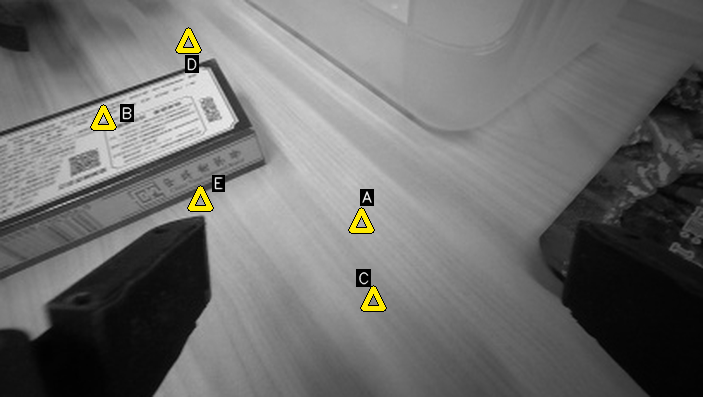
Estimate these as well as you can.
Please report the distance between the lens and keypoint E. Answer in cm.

16.4

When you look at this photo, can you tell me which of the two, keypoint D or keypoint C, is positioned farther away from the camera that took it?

keypoint D

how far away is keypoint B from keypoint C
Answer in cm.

14.2

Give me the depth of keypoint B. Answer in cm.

16.5

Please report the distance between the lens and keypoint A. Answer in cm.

15.2

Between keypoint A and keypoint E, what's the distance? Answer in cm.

7.3

